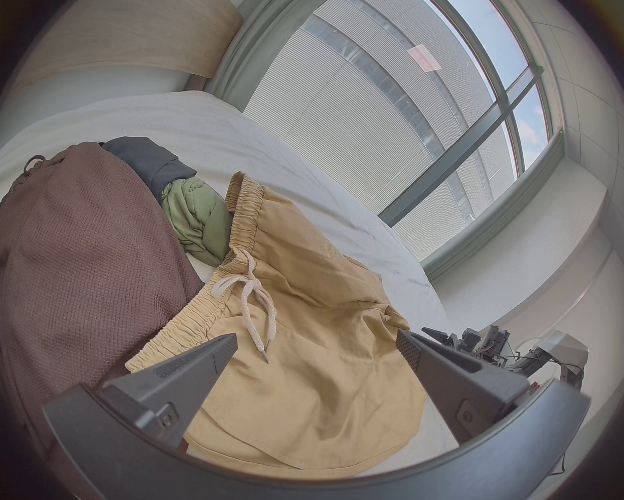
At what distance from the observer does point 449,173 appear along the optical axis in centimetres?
103.3

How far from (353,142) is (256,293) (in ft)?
3.907

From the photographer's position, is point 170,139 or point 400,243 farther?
point 400,243

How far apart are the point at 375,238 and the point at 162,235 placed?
0.760m

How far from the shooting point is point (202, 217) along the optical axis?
0.179 m

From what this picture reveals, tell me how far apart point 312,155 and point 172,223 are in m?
1.106

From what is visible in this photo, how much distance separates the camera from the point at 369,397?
0.206 m

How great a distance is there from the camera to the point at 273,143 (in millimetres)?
695

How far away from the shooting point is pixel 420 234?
146.5 centimetres

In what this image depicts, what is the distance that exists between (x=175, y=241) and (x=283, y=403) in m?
0.205

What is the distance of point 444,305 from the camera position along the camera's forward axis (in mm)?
1567

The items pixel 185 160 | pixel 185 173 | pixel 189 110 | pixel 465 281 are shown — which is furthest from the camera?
pixel 465 281

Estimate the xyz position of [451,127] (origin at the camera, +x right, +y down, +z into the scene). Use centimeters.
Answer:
(108.0, -94.5, 91.1)

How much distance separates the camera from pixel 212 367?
6.0 centimetres

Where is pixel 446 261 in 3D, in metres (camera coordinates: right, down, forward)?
(1.436, 0.129, 1.539)

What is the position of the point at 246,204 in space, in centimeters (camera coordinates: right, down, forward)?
(-7.7, -5.2, 18.8)

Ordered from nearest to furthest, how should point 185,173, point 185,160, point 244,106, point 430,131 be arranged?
point 185,173
point 185,160
point 244,106
point 430,131

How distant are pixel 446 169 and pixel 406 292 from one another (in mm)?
1121

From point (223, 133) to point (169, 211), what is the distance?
43.2 cm

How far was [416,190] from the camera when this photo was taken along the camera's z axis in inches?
47.58

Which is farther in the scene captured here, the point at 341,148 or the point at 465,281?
the point at 465,281

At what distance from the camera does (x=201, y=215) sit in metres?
0.179

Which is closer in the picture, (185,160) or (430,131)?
(185,160)
